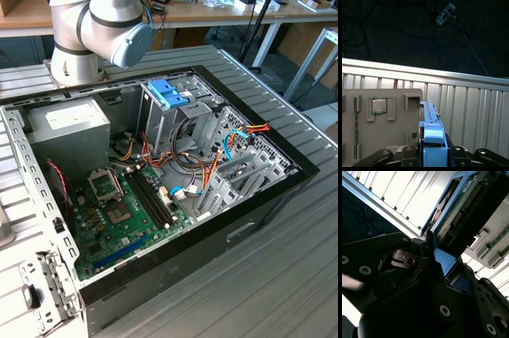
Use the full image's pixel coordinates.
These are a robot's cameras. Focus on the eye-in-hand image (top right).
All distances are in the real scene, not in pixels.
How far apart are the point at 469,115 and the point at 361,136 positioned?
288mm

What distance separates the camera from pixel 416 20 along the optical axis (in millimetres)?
1212

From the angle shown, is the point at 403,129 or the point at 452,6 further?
the point at 452,6

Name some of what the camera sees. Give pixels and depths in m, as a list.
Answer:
- square processor chip [378,106]: 0.323 m
- grey tray [400,139]: 0.338 m
- disk [429,117]: 0.159 m
- green memory stick [356,120]: 0.317 m
- dark floor [382,42]: 1.147 m
- power strip [445,14]: 1.268 m

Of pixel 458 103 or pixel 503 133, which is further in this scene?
pixel 503 133

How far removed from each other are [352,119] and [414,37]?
1019 mm

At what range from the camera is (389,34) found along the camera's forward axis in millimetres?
1158

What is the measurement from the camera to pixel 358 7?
110.7 cm

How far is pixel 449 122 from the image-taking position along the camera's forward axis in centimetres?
37.9

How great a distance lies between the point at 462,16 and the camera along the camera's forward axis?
1317 millimetres

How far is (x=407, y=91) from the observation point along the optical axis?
351mm

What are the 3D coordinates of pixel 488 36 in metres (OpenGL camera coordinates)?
(0.634, 0.473, -1.381)

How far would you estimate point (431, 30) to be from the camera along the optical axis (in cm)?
124.7

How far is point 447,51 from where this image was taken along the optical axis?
1.282m

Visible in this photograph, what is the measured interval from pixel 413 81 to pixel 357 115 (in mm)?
157

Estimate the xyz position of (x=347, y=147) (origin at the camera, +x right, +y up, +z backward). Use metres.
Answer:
(-0.178, -0.148, -0.311)

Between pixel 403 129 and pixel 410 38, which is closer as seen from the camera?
pixel 403 129

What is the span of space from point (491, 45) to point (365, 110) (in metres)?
1.414
